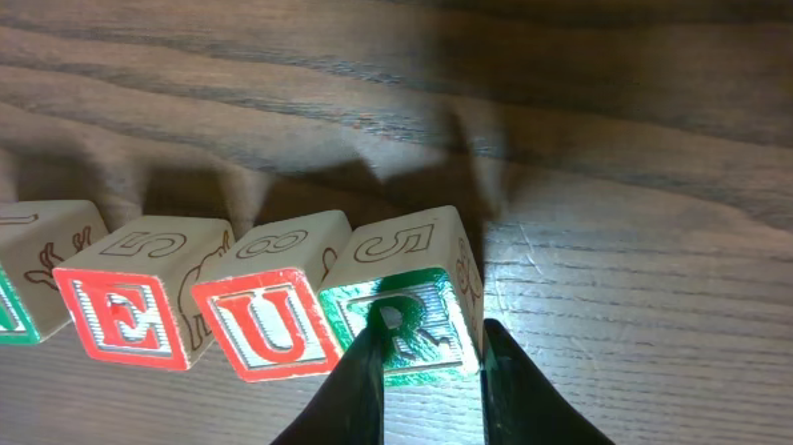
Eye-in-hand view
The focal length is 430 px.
The arm brings its fingertips to the block seen at 45,229 by translating the gripper 0.102 m to the left, 0.016 m up and 0.031 m forward.
